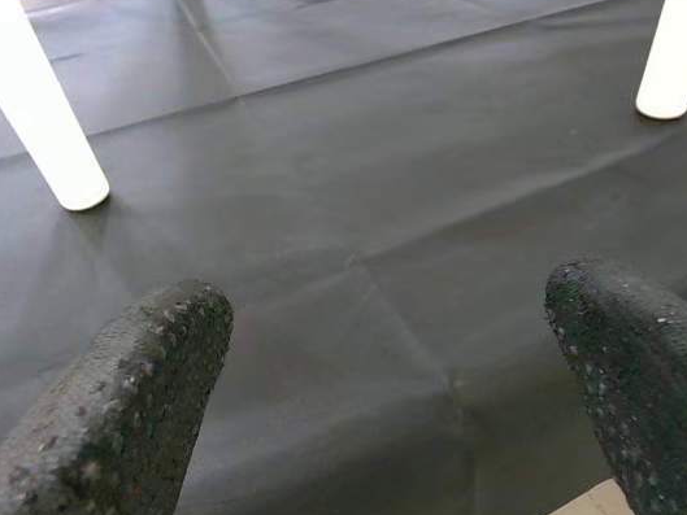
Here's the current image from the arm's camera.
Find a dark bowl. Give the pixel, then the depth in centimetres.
not in frame
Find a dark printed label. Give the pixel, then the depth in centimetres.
not in this picture
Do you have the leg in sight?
yes
